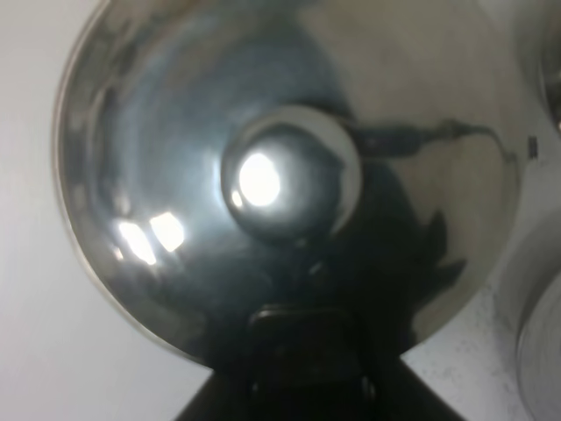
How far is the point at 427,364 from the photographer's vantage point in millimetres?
208

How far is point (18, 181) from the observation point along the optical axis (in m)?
0.177

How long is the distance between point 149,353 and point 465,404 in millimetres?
126

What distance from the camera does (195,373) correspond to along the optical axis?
197 millimetres

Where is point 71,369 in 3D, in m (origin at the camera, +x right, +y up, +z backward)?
(-0.073, -0.055, -0.189)

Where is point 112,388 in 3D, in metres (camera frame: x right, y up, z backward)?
(-0.060, -0.063, -0.192)

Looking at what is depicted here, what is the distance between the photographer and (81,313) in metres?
0.186

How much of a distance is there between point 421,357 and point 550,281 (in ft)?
0.192

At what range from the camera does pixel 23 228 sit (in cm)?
17.9

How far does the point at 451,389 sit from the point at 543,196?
83mm

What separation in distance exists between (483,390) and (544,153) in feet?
0.315

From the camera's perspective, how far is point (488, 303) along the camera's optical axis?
0.207m

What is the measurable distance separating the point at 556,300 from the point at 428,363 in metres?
0.056

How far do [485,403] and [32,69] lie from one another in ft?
0.683

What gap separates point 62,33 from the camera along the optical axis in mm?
172

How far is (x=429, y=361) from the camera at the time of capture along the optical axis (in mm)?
208

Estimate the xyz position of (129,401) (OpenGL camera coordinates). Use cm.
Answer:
(-5.4, -6.8, -19.3)

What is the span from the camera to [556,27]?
0.187 metres
